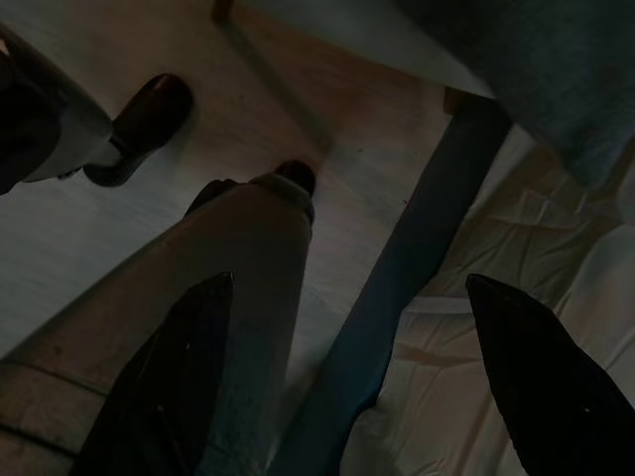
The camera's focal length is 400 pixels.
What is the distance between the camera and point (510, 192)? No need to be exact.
392 mm
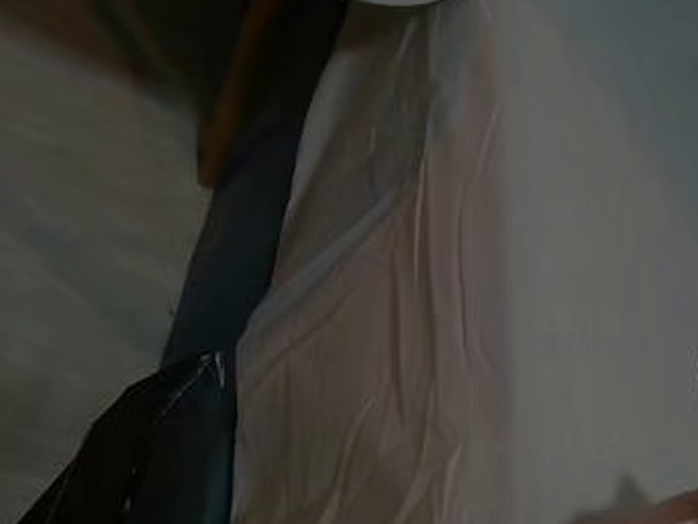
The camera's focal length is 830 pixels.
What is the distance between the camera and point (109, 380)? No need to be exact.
799 mm
